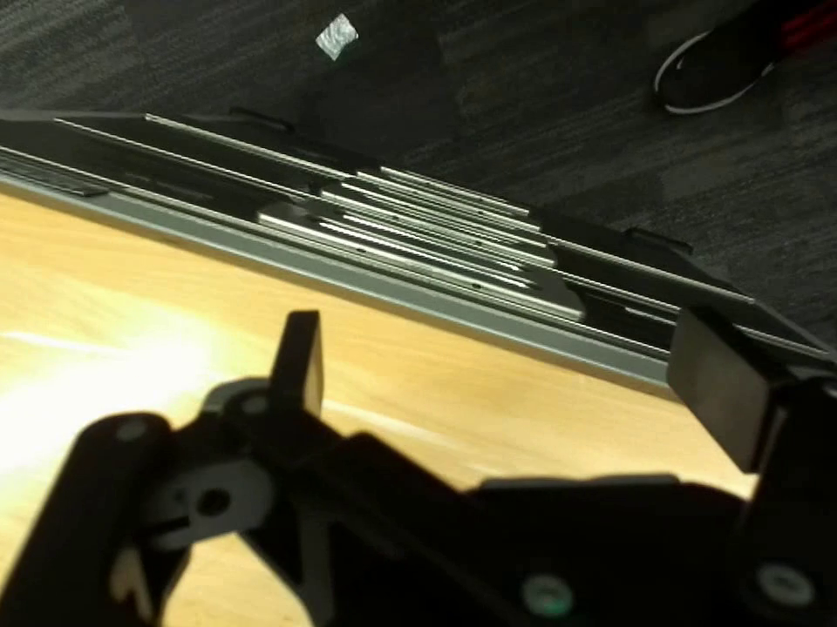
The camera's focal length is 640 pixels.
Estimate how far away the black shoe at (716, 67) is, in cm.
110.1
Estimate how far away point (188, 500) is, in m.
0.103
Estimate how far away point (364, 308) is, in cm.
37.8
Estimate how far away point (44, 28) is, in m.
1.255
